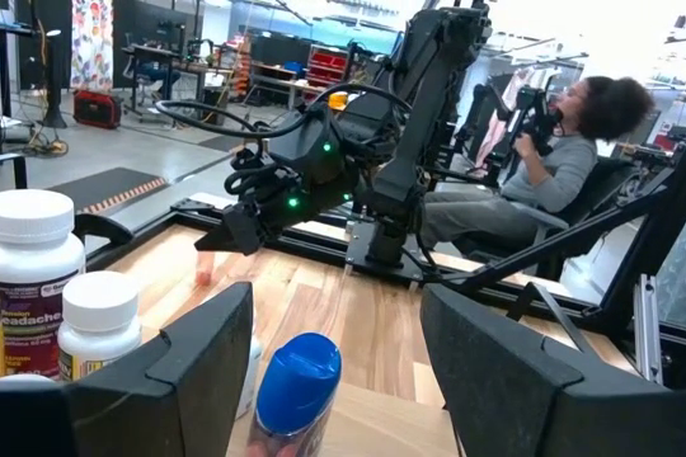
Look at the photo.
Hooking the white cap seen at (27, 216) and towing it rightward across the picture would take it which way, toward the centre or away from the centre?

toward the centre

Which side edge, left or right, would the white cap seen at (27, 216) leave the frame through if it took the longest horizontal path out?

right

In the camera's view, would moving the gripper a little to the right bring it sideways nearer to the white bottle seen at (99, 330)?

no

